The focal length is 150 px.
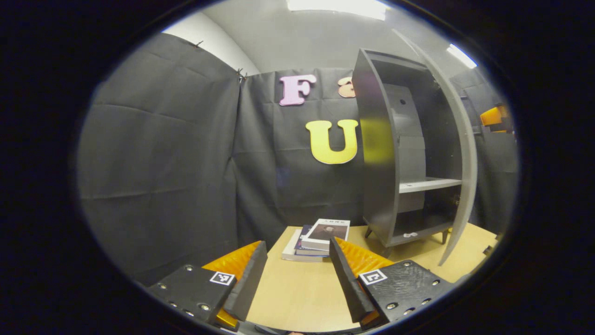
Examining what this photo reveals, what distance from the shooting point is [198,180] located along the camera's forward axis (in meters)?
0.661

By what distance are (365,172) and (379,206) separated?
25.4cm

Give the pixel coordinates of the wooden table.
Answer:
[297,293]

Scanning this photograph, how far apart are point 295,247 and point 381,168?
49.3 centimetres

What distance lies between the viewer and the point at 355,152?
2.955 feet

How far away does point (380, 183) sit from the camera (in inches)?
19.69

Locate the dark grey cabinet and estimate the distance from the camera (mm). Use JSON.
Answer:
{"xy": [376, 186], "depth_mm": 545}

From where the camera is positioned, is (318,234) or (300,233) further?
(300,233)

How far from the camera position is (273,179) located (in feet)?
3.206

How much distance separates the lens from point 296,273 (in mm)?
426

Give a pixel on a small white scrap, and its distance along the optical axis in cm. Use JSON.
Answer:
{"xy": [409, 235], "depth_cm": 39.2}

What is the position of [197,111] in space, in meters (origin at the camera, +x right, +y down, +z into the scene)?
(-0.564, -0.370, 0.650)

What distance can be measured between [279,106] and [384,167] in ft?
2.850

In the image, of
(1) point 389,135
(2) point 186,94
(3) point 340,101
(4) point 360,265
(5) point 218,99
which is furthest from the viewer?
(3) point 340,101

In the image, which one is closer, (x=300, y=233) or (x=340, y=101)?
(x=300, y=233)

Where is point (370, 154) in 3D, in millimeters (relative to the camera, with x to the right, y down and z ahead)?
(338, -77, 615)

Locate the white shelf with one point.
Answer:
[427,184]

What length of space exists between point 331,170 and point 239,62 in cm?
215.5

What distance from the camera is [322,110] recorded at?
97.6cm

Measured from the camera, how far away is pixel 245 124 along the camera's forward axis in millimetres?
971

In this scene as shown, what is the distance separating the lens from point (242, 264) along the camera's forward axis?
0.093 metres
